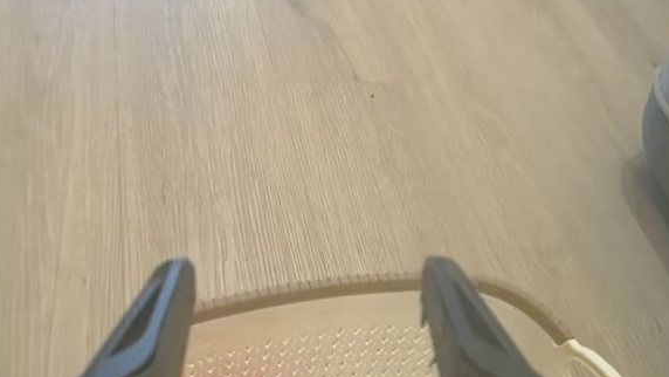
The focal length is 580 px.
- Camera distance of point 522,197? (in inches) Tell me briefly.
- The scene depth at point 522,197 is 26 inches.
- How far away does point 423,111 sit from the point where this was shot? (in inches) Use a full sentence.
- From the viewpoint of this photo, point 423,111 is 28 inches away.
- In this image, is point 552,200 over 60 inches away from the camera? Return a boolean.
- false
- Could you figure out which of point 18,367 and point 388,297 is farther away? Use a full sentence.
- In this photo, of point 18,367 and point 388,297, the more distant one is point 18,367.
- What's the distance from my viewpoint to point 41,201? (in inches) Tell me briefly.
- By my estimate, point 41,201 is 21 inches from the camera.
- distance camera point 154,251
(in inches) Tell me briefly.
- The range from the camera to point 154,251 is 21 inches.
